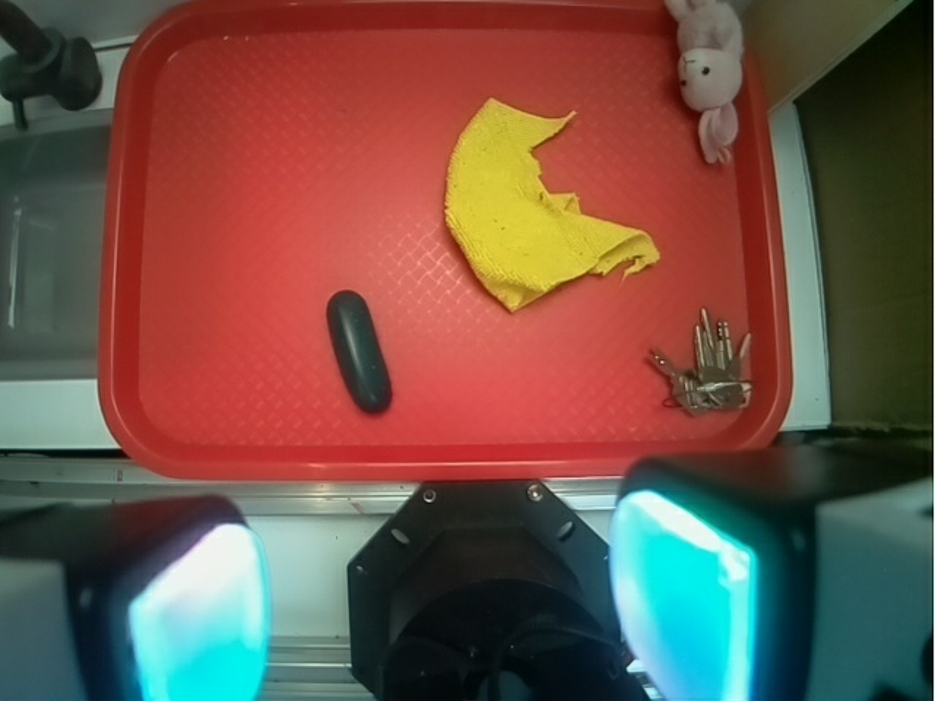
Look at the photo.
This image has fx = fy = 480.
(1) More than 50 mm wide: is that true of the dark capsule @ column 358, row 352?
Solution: Nope.
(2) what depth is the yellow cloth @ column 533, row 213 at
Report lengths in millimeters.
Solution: Approx. 269 mm.
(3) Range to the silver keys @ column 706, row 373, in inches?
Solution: Approx. 11.1 in.
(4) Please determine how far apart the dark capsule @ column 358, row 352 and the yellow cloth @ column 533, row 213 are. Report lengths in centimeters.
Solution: Approx. 12.5 cm.
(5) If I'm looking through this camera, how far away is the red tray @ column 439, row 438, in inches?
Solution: Approx. 11.1 in.
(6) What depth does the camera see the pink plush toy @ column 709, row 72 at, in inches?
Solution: Approx. 10.6 in.
